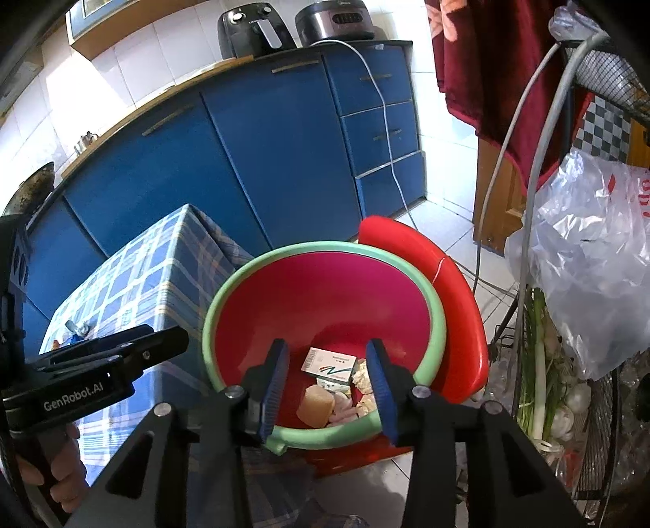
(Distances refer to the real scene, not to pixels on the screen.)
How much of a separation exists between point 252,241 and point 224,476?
0.789 m

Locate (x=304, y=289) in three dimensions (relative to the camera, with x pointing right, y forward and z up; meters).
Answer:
(-0.031, 0.356, -0.012)

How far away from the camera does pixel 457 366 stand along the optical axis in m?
0.203

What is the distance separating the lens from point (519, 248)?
23.9 centimetres

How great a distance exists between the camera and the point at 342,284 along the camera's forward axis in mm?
350

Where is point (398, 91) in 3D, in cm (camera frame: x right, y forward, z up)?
(27.5, 71.2, 72.4)

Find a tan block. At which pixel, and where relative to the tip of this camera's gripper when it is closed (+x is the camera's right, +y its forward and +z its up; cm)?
(316, 405), offset (-1.6, 22.5, -15.6)

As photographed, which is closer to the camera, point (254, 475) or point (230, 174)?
point (254, 475)

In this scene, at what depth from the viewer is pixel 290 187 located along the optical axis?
2.447 ft

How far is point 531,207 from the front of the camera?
0.439 feet

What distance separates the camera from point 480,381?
0.171 meters

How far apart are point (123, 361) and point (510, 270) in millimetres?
386

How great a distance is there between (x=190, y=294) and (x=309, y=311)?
0.181m

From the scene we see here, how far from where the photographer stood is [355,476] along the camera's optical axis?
478mm

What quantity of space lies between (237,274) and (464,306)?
25.5 centimetres

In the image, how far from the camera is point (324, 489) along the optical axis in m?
0.467

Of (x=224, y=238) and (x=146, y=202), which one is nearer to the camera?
(x=224, y=238)

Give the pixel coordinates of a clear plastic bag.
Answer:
(589, 264)

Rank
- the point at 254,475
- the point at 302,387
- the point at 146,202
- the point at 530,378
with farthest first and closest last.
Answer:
the point at 146,202 > the point at 302,387 > the point at 530,378 > the point at 254,475
